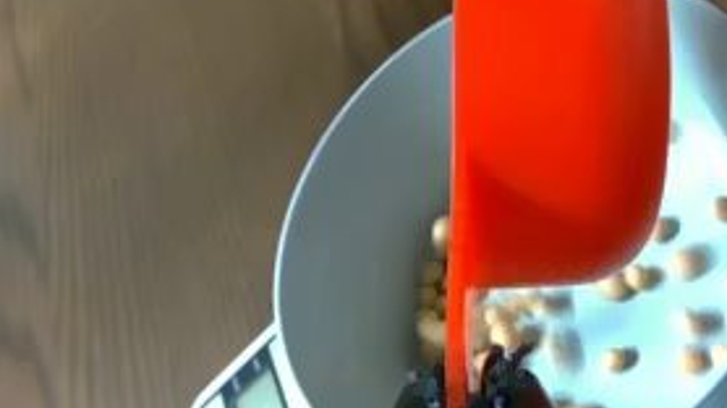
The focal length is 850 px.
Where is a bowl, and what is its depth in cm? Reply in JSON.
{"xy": [370, 197], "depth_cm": 22.1}
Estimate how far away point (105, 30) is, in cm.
50.8
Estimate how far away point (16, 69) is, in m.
0.548
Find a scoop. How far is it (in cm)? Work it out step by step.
Location: (563, 19)
Edge pixels: (450, 158), (664, 163)
Size in pixels = sqrt((664 - 450)^2 + (163 - 158)^2) = 214 px
Actual size ≈ 2.9 cm
Depth = focal length * actual size / size in pixels = 850 * 2.9 / 214 = 11.5 cm
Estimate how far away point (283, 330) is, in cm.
18.9
